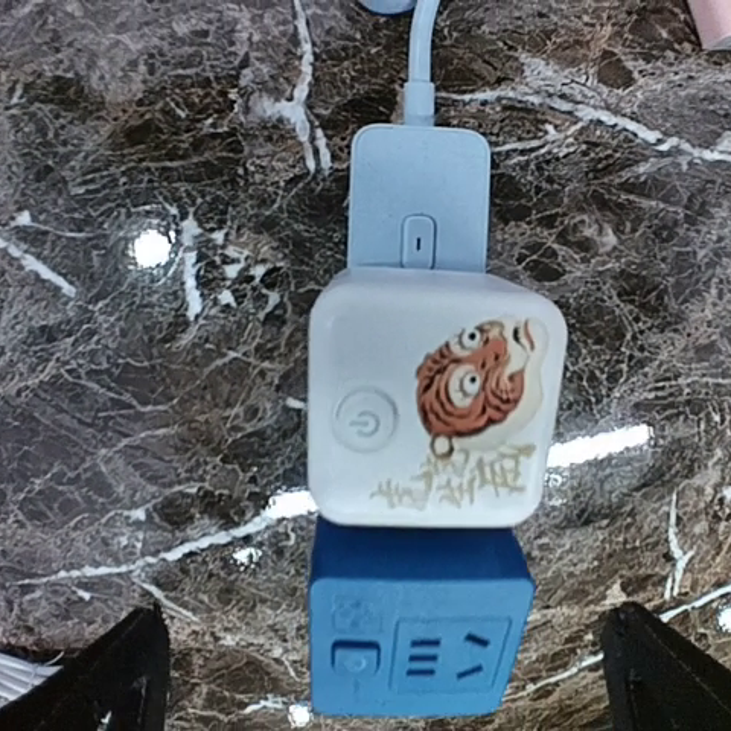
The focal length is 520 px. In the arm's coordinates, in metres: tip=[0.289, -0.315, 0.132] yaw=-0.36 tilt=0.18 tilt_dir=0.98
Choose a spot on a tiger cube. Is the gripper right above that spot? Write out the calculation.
Tiger cube: pixel (434, 366)
Where the gripper would land: (384, 548)
Gap right in the image ~ 0.011 m
Gap up in the image ~ 0.049 m
Image right, in the arm's axes = (cos(yaw), sin(yaw)) = (cos(-0.36), sin(-0.36)) = (0.936, -0.352)
Image up, in the arm's axes = (-sin(yaw), cos(yaw)) = (0.352, 0.936)
Move = gap right * image right + gap up * image up = 0.011 * (0.936, -0.352) + 0.049 * (0.352, 0.936) = (0.028, 0.042) m
Target = tip + move = (0.289, -0.315) + (0.028, 0.042) = (0.317, -0.273) m
Distance to move = sqrt(0.028**2 + 0.042**2) = 0.050 m
Lined up (within 0.02 m)? 0.050 >= 0.02, so no
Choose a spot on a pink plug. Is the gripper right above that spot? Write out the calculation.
Pink plug: pixel (730, 23)
Where the gripper would land: (384, 548)
Gap right in the image ~ 0.139 m
Gap up in the image ~ 0.167 m
Image right, in the arm's axes = (cos(yaw), sin(yaw)) = (cos(-0.36), sin(-0.36)) = (0.936, -0.352)
Image up, in the arm's axes = (-sin(yaw), cos(yaw)) = (0.352, 0.936)
Move = gap right * image right + gap up * image up = 0.139 * (0.936, -0.352) + 0.167 * (0.352, 0.936) = (0.189, 0.107) m
Target = tip + move = (0.289, -0.315) + (0.189, 0.107) = (0.478, -0.208) m
Distance to move = sqrt(0.189**2 + 0.107**2) = 0.217 m
Lined up (within 0.02 m)? 0.217 >= 0.02, so no
